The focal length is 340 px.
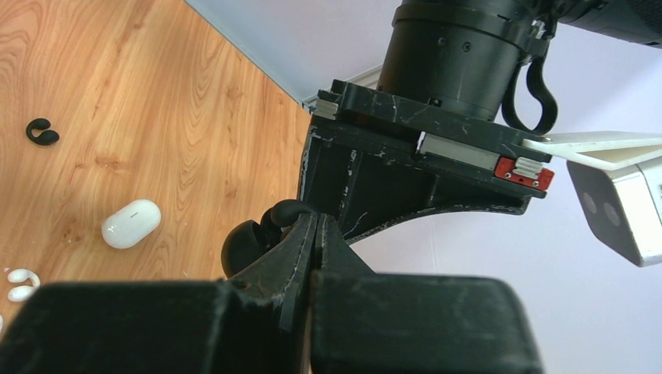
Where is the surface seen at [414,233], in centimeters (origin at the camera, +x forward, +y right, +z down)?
(59.9, 15.6, 8.7)

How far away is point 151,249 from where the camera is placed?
15.81 inches

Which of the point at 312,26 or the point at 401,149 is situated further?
the point at 312,26

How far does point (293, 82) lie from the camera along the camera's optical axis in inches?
32.17

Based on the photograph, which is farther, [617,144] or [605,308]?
[605,308]

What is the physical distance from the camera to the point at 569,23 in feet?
0.482

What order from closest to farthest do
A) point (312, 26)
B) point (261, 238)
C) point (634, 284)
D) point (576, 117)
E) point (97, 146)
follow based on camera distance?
point (261, 238)
point (97, 146)
point (634, 284)
point (576, 117)
point (312, 26)

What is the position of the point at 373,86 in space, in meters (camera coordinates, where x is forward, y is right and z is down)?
(0.784, 0.107, -0.230)

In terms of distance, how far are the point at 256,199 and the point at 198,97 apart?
7.44 inches

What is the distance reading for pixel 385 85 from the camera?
0.150 meters

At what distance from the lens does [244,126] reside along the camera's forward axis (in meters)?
0.601

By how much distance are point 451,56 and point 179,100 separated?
1.496 feet

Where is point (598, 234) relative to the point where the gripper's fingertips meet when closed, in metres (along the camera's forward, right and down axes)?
(0.003, 0.130, 0.005)

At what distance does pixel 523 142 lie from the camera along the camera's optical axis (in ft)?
0.408

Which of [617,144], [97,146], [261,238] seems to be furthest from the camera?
[97,146]

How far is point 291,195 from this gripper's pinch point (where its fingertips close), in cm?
52.3

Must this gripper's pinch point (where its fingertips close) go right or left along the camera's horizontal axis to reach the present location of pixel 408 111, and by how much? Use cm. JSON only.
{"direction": "right", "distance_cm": 3.7}

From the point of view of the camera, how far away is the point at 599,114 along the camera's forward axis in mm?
521

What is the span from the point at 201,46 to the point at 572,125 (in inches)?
24.55

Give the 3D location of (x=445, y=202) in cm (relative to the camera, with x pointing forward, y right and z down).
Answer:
(15.2, 5.3, 0.8)

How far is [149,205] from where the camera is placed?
0.390 metres

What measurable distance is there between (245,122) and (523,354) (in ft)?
2.002

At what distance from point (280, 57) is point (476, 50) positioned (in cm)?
68.2

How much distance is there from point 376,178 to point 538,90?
0.083 m

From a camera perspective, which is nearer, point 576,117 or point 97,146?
point 97,146

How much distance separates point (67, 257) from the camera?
1.079ft

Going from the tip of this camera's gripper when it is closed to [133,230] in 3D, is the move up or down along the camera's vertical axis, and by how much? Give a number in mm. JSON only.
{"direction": "down", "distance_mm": 32}
